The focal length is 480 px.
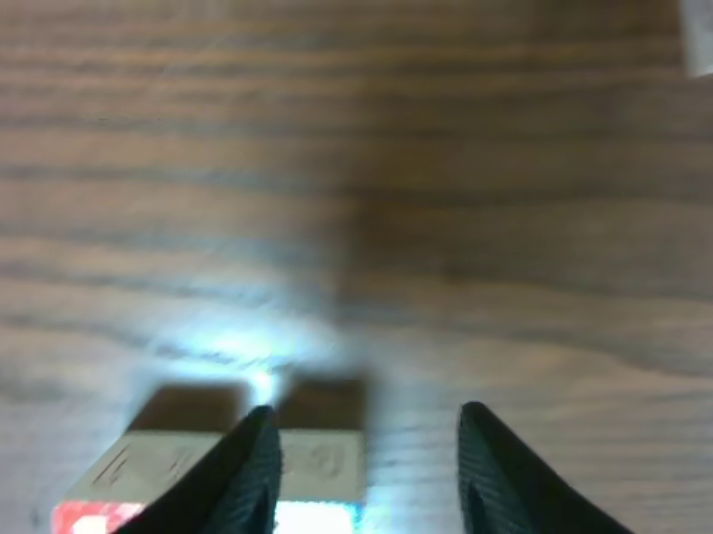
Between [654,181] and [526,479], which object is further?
[654,181]

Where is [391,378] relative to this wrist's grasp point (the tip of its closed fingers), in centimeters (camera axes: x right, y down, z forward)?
(0.8, -0.4, 3.4)

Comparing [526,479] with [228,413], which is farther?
[228,413]

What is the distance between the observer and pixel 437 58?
0.377 feet

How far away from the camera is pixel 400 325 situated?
127 mm

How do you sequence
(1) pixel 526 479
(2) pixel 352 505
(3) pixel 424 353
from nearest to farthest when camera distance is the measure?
(1) pixel 526 479 → (2) pixel 352 505 → (3) pixel 424 353

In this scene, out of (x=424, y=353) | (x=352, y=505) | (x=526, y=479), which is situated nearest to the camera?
(x=526, y=479)

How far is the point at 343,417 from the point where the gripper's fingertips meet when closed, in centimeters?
3.8

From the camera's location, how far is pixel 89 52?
0.118 meters

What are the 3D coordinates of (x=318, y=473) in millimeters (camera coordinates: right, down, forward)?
(-9, 50, 116)

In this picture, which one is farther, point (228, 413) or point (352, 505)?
point (228, 413)

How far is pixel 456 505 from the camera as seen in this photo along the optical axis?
0.135 meters

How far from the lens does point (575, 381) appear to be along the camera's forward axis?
128 millimetres

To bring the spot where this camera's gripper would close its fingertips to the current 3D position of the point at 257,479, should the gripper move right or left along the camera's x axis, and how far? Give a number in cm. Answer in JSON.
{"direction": "left", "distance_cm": 1.8}

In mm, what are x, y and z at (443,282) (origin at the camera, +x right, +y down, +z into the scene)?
(23, 4, 124)

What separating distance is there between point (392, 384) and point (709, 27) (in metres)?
0.115

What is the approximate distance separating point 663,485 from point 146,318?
149 millimetres

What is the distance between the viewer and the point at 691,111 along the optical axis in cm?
11.5

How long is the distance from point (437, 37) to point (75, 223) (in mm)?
103

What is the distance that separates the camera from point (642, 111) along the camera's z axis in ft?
0.378

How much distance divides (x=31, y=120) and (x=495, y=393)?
13.9cm

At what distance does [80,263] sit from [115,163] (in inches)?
1.11

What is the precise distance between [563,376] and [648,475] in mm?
39

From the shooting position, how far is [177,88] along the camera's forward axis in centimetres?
11.8

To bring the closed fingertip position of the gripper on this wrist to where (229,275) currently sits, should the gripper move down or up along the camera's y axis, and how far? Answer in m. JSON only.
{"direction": "up", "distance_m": 0.032}

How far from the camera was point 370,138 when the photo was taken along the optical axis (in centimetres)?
11.9

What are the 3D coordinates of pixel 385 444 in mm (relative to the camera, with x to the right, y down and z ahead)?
(8, 49, 133)
